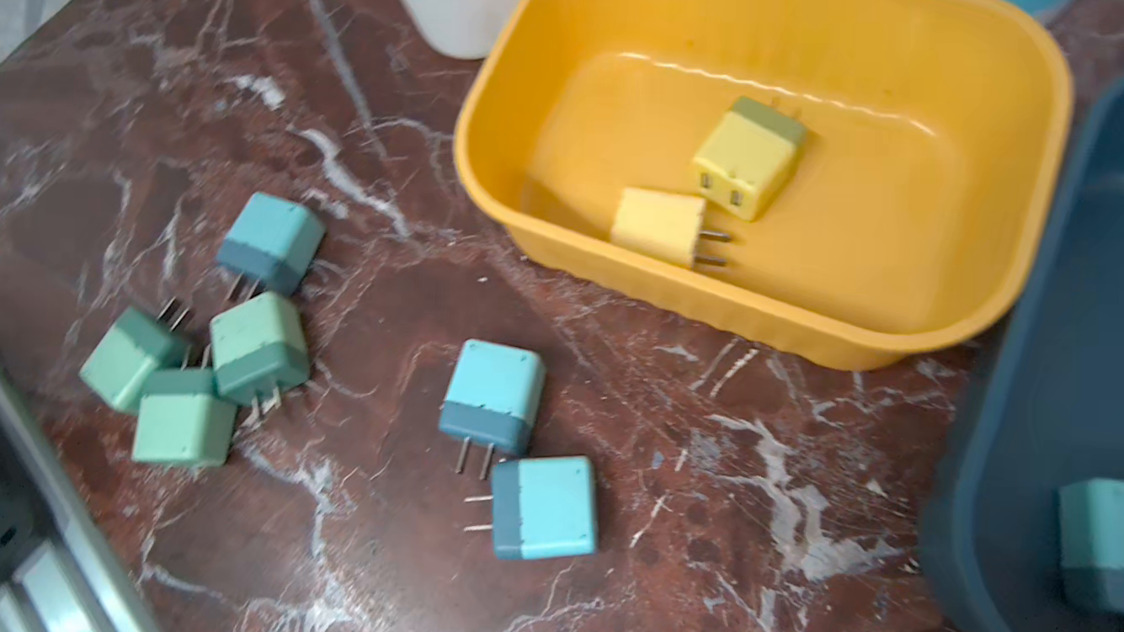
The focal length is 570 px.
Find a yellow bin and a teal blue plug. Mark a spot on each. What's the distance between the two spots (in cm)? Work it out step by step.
Yellow bin: pixel (881, 266), depth ≈ 28.1 cm
Teal blue plug: pixel (544, 494), depth ≈ 25.4 cm
Difference across the image ≈ 19.4 cm
Depth difference = 28.1 - 25.4 = 2.7 cm
Straight-line distance = √(difference across the image² + depth difference²) = √(19.4² + 2.7²) = 19.6 cm
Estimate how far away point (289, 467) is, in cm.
30.8
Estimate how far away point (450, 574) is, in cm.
27.8
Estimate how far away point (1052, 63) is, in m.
0.23
